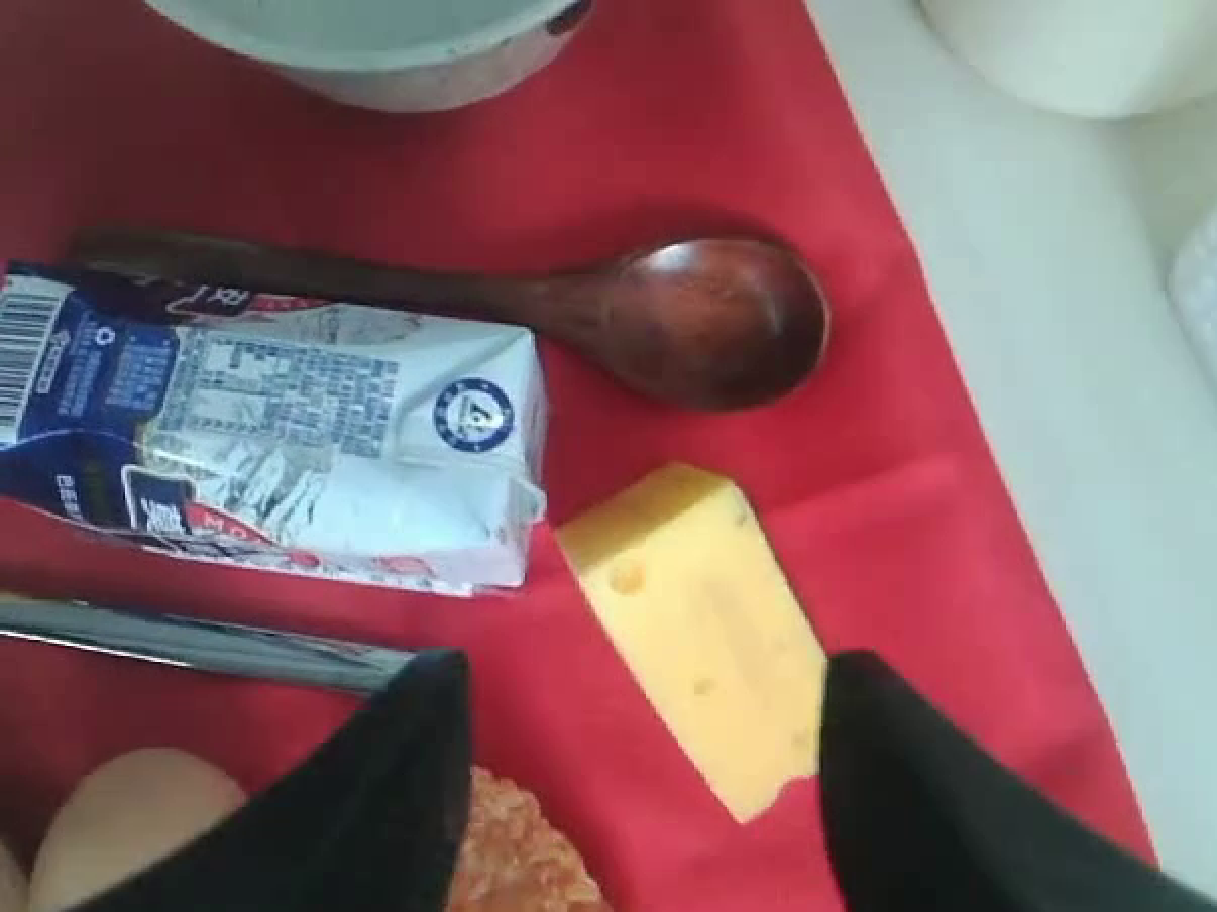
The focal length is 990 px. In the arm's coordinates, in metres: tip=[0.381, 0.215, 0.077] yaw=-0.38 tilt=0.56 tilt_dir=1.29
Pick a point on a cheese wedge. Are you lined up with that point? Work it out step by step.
Cheese wedge: at (697, 626)
Going straight down, the gripper lands at: (662, 697)
Error right in the image ≈ 0.007 m
Error up in the image ≈ 0.013 m
Image right, in the arm's axes = (cos(yaw), sin(yaw)) = (cos(-0.38), sin(-0.38)) = (0.929, -0.371)
Image up, in the arm's axes = (-sin(yaw), cos(yaw)) = (0.371, 0.929)
Move = error right × image right + error up × image up = 0.007 × (0.929, -0.371) + 0.013 × (0.371, 0.929) = (0.011, 0.009) m
Target = tip + move = (0.381, 0.215) + (0.011, 0.009) = (0.392, 0.224) m
Distance to move = √(0.011² + 0.009²) = 0.014 m
Lined up (within 0.02 m)? 0.014 < 0.02, so yes
